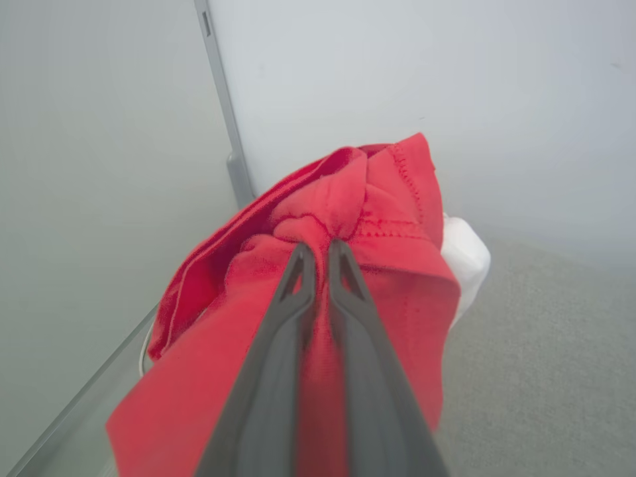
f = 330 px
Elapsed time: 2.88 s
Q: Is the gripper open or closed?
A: Closed, pinching the cloth
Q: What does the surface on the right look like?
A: A plain grey, speckled surface
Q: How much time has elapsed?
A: 2.88 s
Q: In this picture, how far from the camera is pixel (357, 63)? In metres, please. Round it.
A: 0.50
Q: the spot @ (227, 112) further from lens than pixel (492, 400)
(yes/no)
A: yes
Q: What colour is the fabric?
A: The fabric is red.
